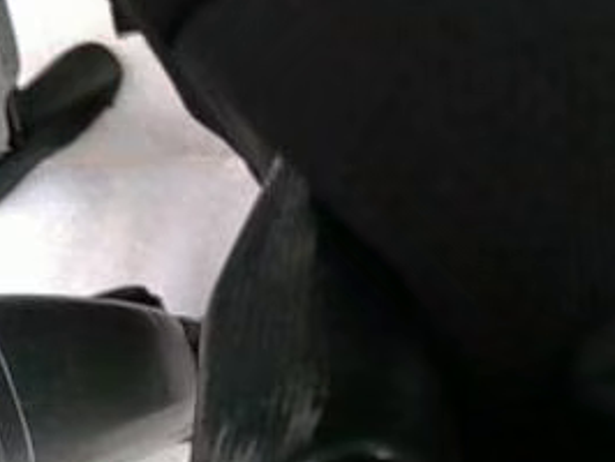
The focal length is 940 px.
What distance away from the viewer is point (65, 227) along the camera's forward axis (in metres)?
0.858

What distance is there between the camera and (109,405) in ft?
1.294

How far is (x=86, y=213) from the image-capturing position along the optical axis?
2.814 feet

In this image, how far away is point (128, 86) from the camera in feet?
2.868

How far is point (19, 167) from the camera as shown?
0.844m

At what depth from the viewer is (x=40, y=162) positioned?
33.96 inches
